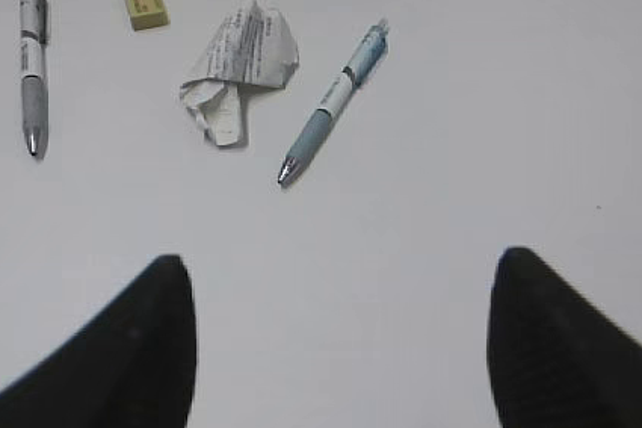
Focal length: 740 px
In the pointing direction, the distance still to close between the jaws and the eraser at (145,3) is 372 millimeters.
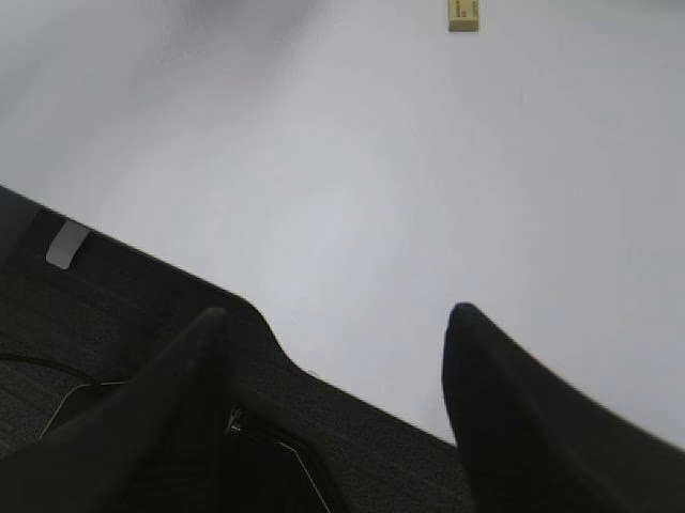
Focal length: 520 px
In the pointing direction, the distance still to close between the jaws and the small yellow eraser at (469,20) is 321 millimeters.
